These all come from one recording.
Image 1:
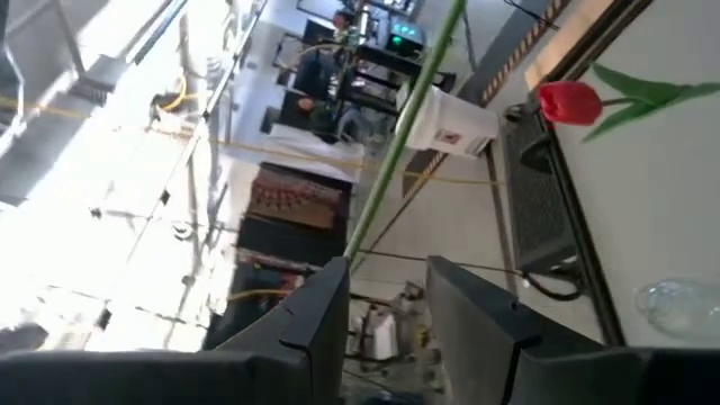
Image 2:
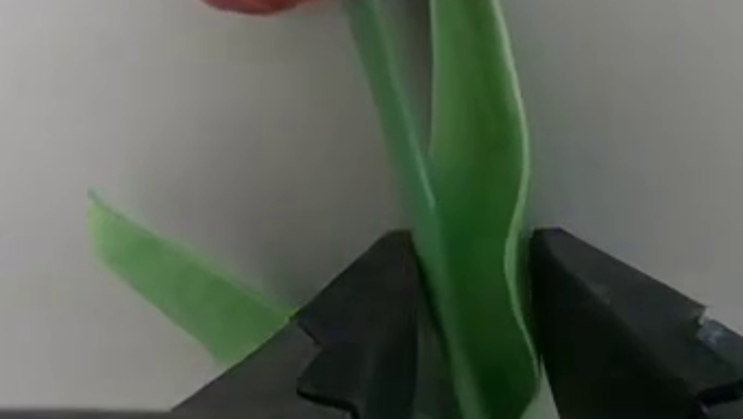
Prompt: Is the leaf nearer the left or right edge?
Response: left

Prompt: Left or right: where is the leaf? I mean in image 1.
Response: right

